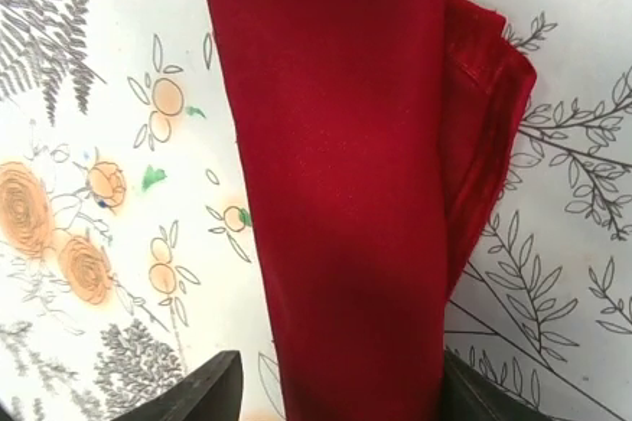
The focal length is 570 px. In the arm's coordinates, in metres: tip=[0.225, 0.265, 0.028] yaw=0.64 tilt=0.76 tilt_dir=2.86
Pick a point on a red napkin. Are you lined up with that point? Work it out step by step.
Red napkin: pixel (380, 90)
Where the gripper would land if lowered straight down: (335, 364)
Offset right in the image ≈ 0.014 m
Offset up in the image ≈ 0.068 m
Image right, in the arm's axes = (cos(yaw), sin(yaw)) = (cos(0.64), sin(0.64)) = (0.802, 0.597)
Image up, in the arm's axes = (-sin(yaw), cos(yaw)) = (-0.597, 0.802)
Move = offset right × image right + offset up × image up = 0.014 × (0.802, 0.597) + 0.068 × (-0.597, 0.802) = (-0.029, 0.063) m
New position = tip + move = (0.225, 0.265) + (-0.029, 0.063) = (0.196, 0.328) m
Length of the move = √((-0.029)² + 0.063²) = 0.069 m
Lined up (within 0.02 m)? 0.069 ≥ 0.02, so no
